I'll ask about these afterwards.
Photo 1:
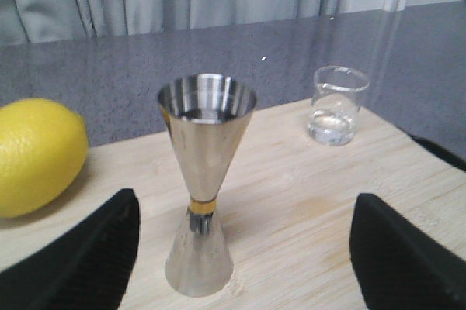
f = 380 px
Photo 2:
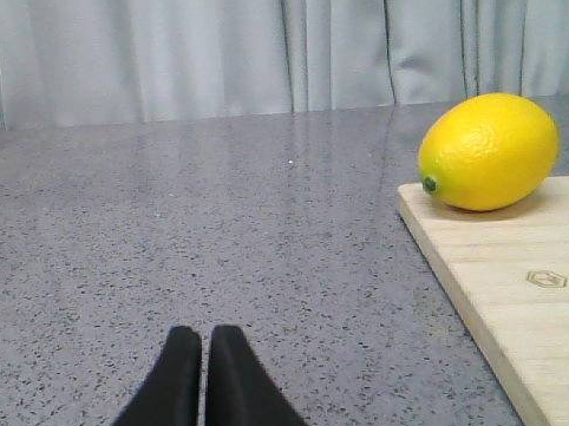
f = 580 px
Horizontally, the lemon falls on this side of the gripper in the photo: right
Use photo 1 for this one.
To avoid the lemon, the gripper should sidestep right.
